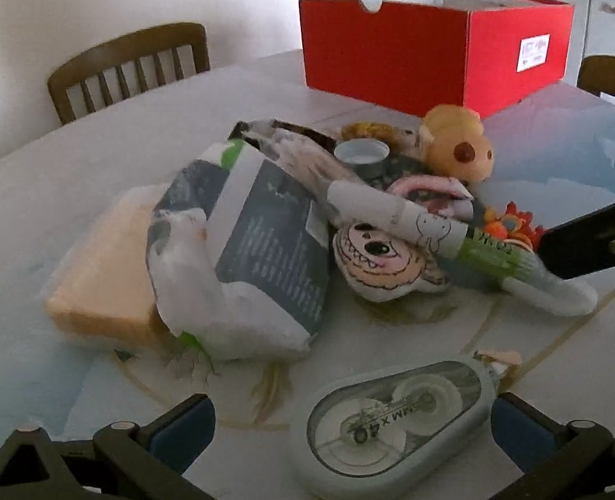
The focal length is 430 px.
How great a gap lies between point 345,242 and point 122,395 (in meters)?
0.130

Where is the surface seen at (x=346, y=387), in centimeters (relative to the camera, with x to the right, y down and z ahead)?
(1.4, 5.2, 15.9)

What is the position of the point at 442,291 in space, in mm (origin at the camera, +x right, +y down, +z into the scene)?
(68, 20, 211)

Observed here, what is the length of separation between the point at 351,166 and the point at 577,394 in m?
0.206

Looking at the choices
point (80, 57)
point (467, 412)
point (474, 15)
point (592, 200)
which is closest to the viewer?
point (467, 412)

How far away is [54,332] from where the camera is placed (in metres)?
0.226

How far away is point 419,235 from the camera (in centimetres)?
19.2

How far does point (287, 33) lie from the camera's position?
1.256 m

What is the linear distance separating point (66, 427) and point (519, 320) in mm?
228

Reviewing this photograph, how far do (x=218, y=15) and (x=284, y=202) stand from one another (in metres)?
1.157

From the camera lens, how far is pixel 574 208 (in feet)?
0.833

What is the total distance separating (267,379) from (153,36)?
112.9 centimetres

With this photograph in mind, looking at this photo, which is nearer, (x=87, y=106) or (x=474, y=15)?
(x=474, y=15)

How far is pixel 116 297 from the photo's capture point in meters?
0.203

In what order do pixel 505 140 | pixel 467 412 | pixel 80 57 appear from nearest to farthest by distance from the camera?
pixel 467 412 < pixel 505 140 < pixel 80 57

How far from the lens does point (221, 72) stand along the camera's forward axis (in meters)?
0.583

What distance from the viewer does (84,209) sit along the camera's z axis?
1.095ft

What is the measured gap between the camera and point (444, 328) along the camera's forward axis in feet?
0.634

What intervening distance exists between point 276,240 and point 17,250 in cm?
25.8

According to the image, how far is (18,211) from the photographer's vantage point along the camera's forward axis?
1.182 ft

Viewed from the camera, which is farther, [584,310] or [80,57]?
[80,57]

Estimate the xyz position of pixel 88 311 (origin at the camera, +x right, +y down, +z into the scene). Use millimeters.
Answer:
(-112, 28, 198)
